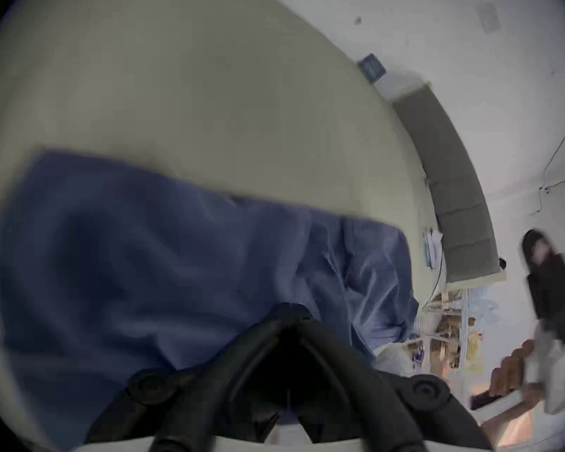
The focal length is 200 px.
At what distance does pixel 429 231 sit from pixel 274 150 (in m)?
0.722

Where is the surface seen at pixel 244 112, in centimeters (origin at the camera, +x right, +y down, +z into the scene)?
(-3.7, -10.8, 16.9)

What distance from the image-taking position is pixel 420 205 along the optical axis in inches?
23.95

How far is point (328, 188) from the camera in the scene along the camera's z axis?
9.20 inches

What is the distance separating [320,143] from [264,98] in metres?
0.095

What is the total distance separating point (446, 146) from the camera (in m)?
0.721

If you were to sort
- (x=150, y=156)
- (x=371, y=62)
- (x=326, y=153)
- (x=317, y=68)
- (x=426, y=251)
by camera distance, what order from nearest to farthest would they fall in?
(x=150, y=156) < (x=326, y=153) < (x=317, y=68) < (x=426, y=251) < (x=371, y=62)

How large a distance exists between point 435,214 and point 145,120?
1.022 m

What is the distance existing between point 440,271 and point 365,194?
648 mm

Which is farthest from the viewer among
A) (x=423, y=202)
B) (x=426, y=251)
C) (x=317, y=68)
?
(x=423, y=202)

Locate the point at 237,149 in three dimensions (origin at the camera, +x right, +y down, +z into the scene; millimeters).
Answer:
(-38, -63, 155)

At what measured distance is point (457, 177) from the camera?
0.679m

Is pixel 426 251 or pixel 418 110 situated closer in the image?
pixel 426 251

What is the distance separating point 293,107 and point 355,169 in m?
0.144

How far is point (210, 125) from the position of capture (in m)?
0.141

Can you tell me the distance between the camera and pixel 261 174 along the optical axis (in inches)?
6.56

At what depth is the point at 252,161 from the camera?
16.3 cm

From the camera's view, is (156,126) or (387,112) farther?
(387,112)

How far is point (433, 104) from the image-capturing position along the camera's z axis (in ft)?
2.533

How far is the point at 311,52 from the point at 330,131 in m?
0.286

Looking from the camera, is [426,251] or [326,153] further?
[426,251]

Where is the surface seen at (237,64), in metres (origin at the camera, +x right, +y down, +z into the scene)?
(-0.055, -0.185, 0.176)

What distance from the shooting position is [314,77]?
0.989 feet
